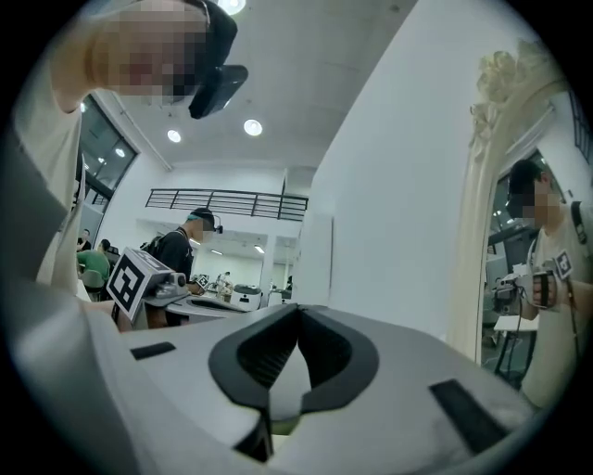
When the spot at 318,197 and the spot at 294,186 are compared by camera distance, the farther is the spot at 294,186.
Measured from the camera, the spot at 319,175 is 2.3 m away.
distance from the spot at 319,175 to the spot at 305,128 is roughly 2.3 m
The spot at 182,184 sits 4.0 m from the camera.
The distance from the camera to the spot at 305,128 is 3.5 m.
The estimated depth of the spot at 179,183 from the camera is 4.1 m.
